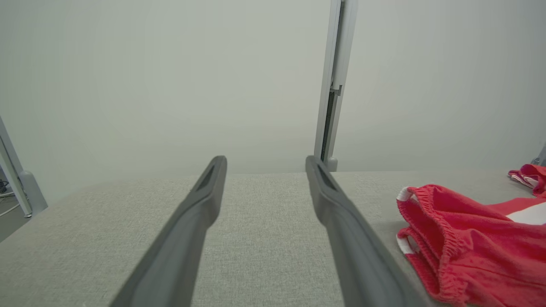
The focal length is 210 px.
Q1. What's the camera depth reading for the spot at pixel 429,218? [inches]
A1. 8.6in

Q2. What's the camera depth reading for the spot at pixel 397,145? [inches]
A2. 31.5in

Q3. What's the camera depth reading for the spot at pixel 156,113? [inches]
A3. 26.2in

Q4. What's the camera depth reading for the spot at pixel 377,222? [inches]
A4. 11.4in

